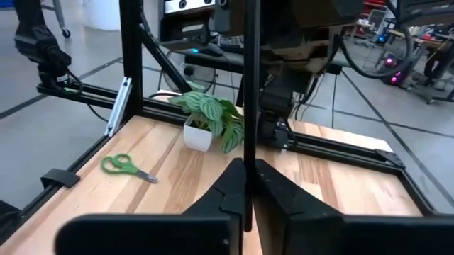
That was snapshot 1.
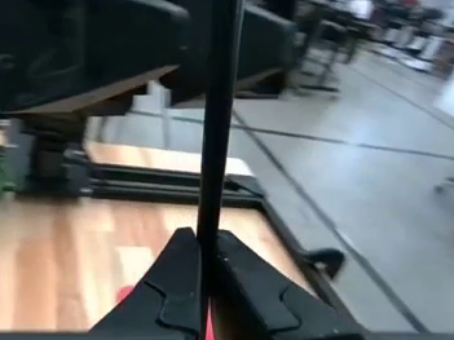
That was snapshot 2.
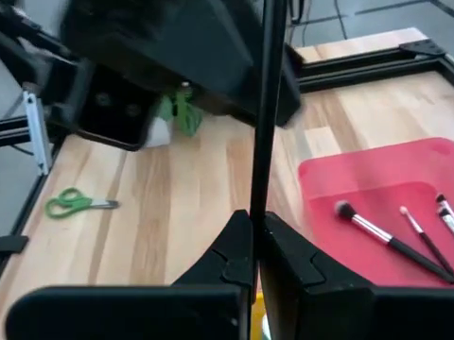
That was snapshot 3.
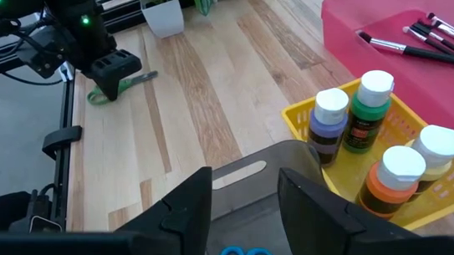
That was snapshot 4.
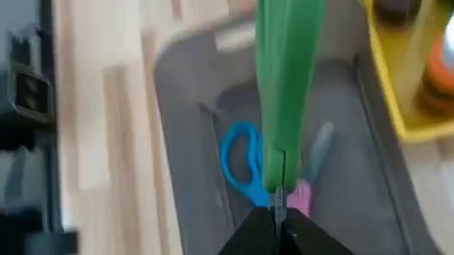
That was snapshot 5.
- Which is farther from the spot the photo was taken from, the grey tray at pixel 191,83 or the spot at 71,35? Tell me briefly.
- Probably the spot at 71,35.
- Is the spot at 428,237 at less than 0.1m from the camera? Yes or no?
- no
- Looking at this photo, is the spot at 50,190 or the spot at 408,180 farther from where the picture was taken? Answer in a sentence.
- My answer is the spot at 50,190.
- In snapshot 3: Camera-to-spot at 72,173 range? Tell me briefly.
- Roughly 0.54m.
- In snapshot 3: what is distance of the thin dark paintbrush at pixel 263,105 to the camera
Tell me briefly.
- Roughly 0.09m from the viewpoint.
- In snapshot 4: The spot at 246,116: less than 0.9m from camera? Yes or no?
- yes
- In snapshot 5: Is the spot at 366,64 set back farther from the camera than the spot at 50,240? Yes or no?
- no
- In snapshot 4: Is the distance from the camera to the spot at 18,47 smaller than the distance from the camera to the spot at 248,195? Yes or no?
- no
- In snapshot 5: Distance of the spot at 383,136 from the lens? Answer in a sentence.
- I'd say 0.28m.
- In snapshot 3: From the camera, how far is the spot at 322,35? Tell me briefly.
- Around 2.67m.
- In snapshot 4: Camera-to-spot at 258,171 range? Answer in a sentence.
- It's 0.27m away.
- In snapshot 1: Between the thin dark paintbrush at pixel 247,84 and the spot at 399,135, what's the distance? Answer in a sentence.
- It comes to 3.49m.
